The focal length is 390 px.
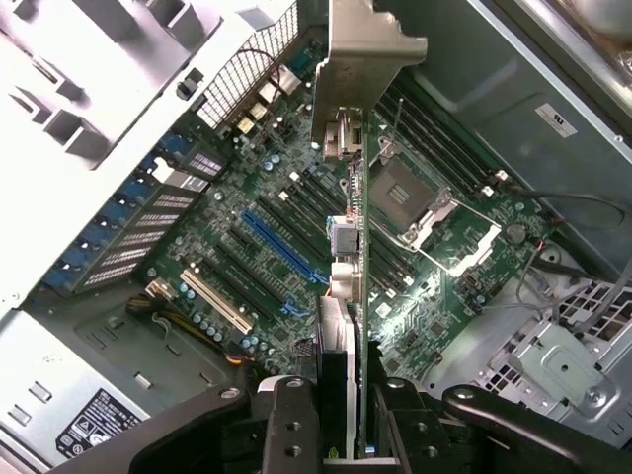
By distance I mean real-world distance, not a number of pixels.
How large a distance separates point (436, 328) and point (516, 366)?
0.082 metres

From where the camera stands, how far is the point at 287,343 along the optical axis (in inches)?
15.42

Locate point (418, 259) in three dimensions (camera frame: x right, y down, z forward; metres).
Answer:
(0.103, 0.017, 0.390)

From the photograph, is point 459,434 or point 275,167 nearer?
point 459,434

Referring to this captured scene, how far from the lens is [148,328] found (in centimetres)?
33.5

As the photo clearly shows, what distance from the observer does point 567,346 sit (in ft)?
1.042

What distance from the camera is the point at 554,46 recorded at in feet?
0.764

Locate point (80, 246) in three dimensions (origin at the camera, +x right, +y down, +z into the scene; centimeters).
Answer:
(-16.2, 0.3, 26.7)

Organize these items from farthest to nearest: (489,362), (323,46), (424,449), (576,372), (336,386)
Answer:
1. (489,362)
2. (323,46)
3. (576,372)
4. (336,386)
5. (424,449)

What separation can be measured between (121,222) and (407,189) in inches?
10.07

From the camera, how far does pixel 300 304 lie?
0.390 meters

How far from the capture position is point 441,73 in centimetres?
34.3

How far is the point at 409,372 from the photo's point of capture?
397 mm

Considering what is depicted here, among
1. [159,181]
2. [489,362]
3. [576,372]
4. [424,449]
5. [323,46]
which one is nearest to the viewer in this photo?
[424,449]

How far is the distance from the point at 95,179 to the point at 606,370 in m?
0.416

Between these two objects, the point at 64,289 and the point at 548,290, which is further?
the point at 548,290

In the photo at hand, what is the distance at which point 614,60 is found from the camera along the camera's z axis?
404mm

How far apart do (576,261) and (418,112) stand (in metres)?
0.235

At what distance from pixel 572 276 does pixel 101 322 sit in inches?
17.85

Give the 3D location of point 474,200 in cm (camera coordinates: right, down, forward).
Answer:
(15.9, -4.1, 38.7)

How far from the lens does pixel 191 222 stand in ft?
1.261

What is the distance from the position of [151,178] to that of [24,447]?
19.3 cm

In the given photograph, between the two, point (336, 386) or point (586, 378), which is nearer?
point (336, 386)
